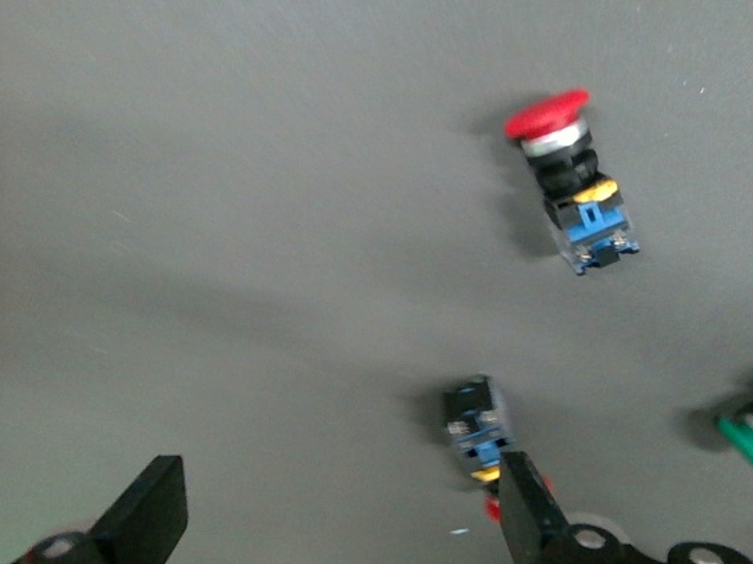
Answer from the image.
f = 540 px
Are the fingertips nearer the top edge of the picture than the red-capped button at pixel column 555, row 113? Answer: No.
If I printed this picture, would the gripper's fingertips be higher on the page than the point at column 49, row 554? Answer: Yes.
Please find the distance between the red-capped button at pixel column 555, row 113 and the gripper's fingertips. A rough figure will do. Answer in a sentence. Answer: The gap from the gripper tips to the red-capped button at pixel column 555, row 113 is around 17 centimetres.
